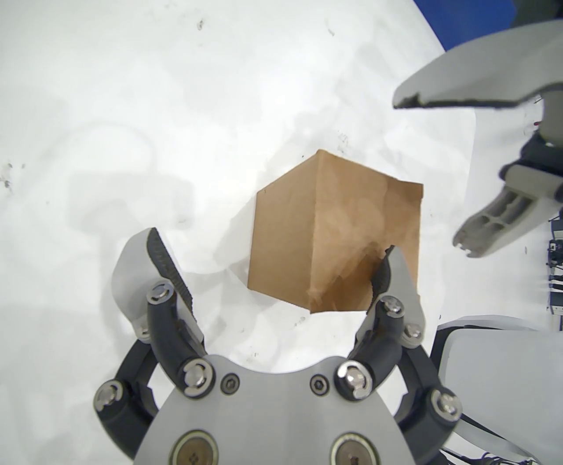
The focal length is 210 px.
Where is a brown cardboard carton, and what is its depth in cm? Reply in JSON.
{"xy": [327, 222], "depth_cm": 10.3}
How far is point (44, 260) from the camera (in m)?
0.111
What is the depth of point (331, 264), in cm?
10.2
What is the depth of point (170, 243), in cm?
14.3
